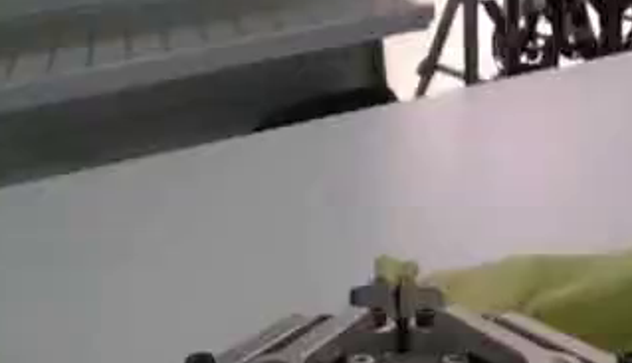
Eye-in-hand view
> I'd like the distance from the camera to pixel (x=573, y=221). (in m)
0.383 meters
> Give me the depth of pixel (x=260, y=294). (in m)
0.361 meters
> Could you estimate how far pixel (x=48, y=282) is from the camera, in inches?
15.5 inches
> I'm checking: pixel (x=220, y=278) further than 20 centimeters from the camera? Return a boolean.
true
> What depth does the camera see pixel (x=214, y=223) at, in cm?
42.9 centimeters
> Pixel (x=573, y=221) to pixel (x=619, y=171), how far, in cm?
6.9 centimeters
